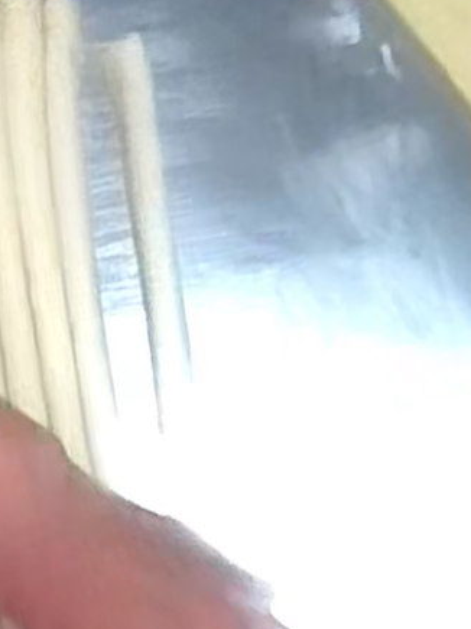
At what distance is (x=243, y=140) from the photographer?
1.673 ft

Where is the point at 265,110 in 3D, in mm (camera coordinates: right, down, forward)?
(14, -100, 516)

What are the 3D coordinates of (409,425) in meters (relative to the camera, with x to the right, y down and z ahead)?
(0.080, 0.051, 0.495)

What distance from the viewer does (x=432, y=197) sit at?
0.513 meters

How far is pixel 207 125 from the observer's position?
511mm

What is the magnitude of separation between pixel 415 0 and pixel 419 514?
25.0 cm

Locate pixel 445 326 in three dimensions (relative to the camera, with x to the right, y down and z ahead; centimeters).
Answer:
(9.8, 0.5, 50.4)

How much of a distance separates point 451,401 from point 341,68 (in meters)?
0.170

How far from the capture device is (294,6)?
530mm

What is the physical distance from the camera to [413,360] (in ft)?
1.640

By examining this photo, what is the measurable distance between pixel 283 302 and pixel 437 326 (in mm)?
73

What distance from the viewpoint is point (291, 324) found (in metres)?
0.495

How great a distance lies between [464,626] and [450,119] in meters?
0.238

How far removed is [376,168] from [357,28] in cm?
7.4

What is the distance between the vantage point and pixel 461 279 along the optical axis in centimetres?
50.8

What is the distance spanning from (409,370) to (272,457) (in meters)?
0.076

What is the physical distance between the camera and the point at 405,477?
491mm

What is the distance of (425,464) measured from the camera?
0.492m
